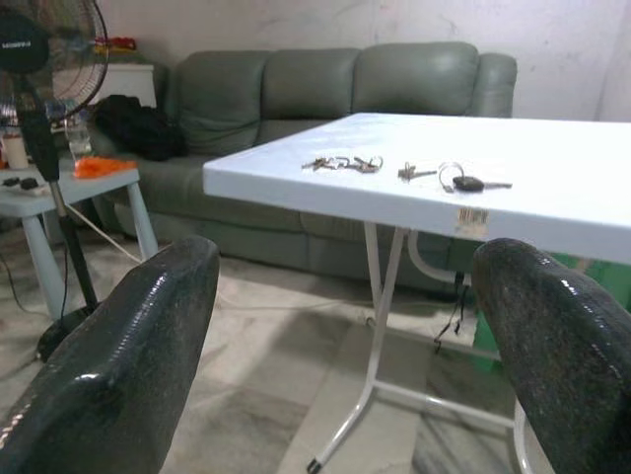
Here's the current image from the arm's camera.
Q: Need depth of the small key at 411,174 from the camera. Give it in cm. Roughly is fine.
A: Estimated at 55 centimeters.
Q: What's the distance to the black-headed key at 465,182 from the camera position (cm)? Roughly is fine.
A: The depth is 50 centimeters.
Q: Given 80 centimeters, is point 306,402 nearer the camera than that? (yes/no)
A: no
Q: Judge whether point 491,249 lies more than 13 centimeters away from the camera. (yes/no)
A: no
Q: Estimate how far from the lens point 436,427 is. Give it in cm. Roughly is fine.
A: Around 101 centimeters.
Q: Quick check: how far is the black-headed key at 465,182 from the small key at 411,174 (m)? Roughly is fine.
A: Just about 0.08 meters.
